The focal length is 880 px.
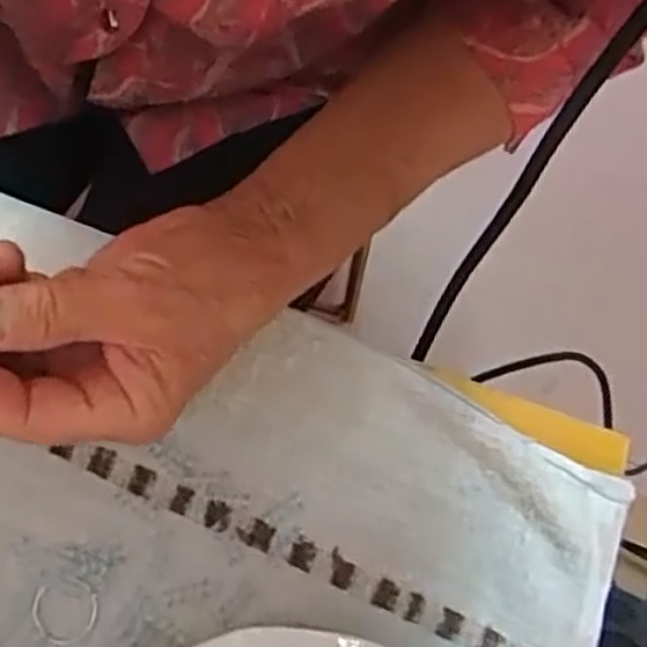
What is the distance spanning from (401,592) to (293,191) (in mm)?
162

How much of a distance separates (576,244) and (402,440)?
2.646ft

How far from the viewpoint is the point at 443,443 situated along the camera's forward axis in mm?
383

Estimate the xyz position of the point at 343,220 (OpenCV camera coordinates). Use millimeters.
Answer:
(7, -41, 345)

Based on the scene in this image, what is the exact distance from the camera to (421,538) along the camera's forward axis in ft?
1.231

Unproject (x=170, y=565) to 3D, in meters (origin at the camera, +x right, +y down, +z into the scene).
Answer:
(-0.062, 0.094, 0.355)

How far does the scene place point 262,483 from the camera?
0.368 metres

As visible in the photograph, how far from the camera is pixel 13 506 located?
35.0 cm

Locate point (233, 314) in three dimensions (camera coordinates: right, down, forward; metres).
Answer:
(-0.033, -0.004, 0.312)

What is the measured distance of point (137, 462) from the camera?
0.362 meters

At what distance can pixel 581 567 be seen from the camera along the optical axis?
37.9 cm

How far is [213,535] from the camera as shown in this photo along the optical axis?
0.360 m

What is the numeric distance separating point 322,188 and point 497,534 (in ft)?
0.510

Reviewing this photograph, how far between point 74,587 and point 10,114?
0.803 ft

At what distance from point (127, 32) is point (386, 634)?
0.880 feet

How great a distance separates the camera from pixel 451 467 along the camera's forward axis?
0.383 metres

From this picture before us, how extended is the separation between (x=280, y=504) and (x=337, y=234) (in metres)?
0.111

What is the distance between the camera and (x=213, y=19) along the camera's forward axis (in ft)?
1.121
